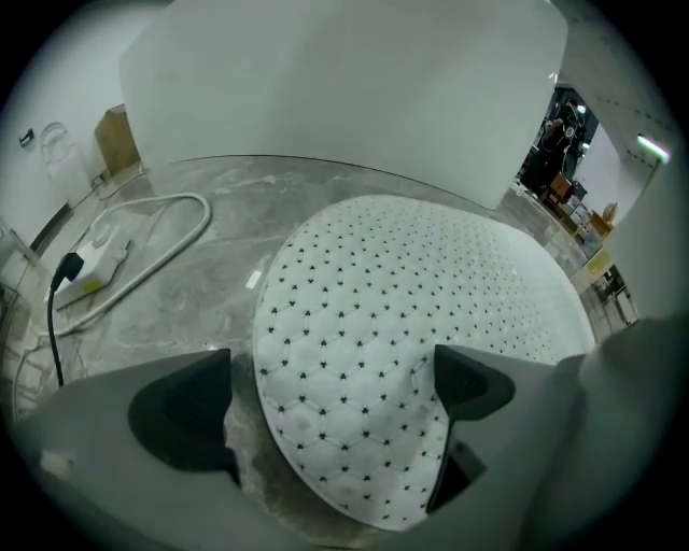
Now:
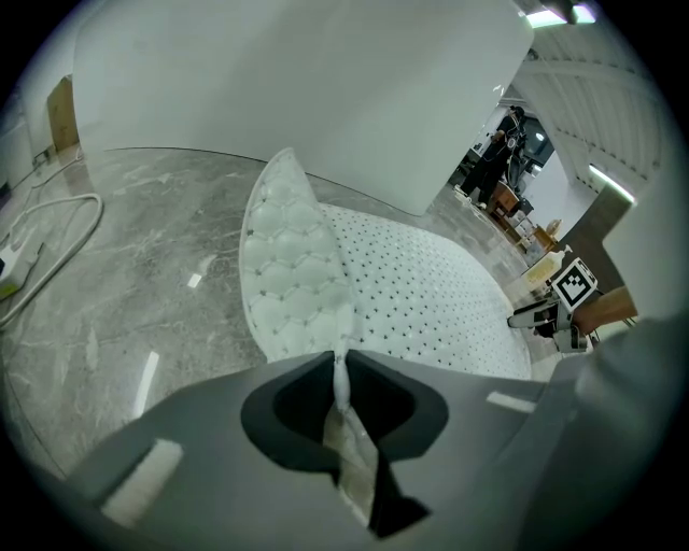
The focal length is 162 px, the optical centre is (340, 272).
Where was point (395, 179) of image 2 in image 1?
[474, 177]
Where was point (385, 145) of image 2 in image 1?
[465, 147]
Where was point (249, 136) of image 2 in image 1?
[338, 142]
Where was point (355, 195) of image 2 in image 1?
[441, 193]
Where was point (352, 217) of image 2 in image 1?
[453, 214]
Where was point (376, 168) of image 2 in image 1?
[457, 168]
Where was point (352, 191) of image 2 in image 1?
[437, 189]
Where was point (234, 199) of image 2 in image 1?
[358, 199]
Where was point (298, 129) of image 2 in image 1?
[388, 135]
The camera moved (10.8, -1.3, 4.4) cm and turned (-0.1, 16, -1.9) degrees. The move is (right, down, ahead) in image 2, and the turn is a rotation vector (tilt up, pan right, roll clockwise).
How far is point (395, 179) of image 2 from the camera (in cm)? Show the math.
Match in image 1: (474, 177)
Lens distortion: too large to triangulate
Depth by eye ≈ 30.6 cm
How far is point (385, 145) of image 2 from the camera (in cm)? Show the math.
Match in image 1: (465, 147)
Lens distortion: too large to triangulate
Depth by eye ≈ 25.8 cm
